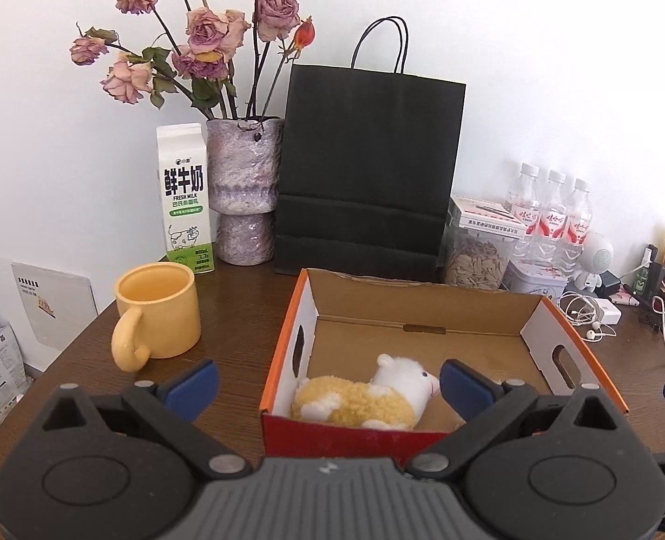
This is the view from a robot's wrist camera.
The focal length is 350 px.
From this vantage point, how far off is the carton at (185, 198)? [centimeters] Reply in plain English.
The carton at (185, 198) is at a depth of 47.5 centimeters.
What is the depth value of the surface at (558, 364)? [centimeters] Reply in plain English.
The surface at (558, 364) appears at a camera distance of 34.4 centimeters.
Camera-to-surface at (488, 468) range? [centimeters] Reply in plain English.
Relative to the camera, the surface at (488, 468) sits at a depth of 5.4 centimeters.
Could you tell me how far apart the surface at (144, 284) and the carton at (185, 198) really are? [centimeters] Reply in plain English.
In the real scene, the surface at (144, 284) and the carton at (185, 198) are separated by 15.7 centimeters, point to point.
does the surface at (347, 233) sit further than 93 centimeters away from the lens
Nope
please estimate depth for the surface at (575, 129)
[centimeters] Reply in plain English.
The surface at (575, 129) has a depth from the camera of 50.4 centimeters.
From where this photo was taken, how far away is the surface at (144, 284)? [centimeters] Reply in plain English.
Along the camera's viewing axis, the surface at (144, 284) is 37.7 centimeters out.
